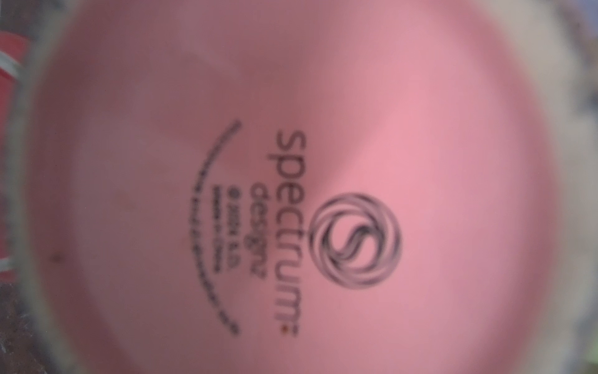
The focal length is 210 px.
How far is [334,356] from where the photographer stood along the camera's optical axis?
6.1cm

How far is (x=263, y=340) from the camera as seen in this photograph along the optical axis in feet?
0.23

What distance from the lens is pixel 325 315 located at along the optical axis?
3.04 inches

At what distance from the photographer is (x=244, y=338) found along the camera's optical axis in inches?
2.62

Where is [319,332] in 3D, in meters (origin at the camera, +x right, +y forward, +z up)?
(0.007, 0.065, -0.042)

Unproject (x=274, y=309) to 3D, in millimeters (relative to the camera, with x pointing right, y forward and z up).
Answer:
(-8, 67, -37)

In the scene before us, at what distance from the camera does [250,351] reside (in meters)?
0.06

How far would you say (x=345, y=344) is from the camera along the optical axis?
0.06 metres

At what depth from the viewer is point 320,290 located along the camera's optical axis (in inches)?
2.59

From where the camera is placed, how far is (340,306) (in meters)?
0.07

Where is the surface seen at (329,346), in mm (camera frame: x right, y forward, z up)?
(10, 64, -46)

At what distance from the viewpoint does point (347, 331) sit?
0.06m
